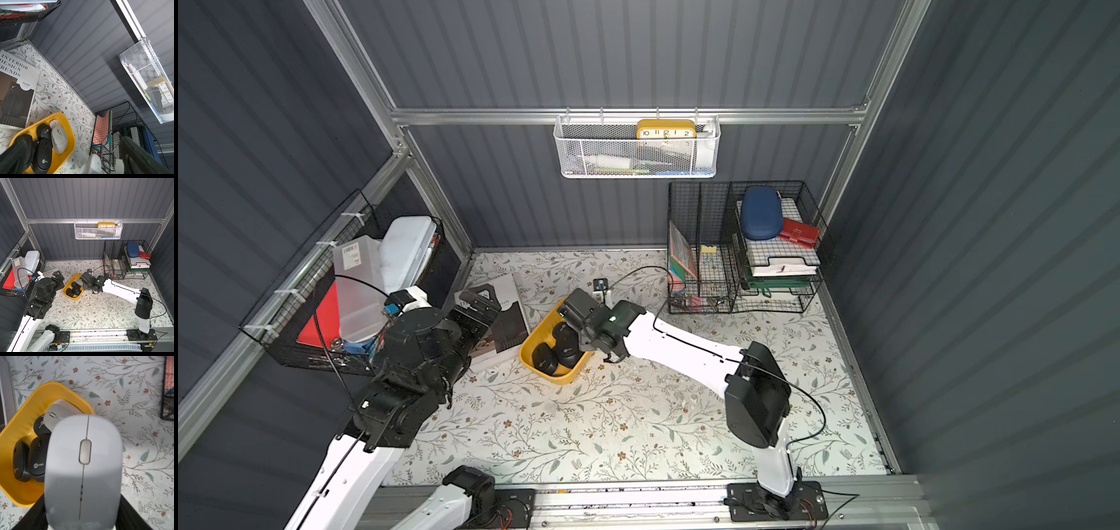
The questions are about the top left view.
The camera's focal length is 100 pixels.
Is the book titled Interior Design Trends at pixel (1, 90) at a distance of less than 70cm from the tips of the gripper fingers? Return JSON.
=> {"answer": true}
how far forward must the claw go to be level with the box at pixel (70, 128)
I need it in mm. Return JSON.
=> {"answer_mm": 257}
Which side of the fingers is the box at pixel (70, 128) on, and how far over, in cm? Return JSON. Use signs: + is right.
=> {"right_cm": -1.1}
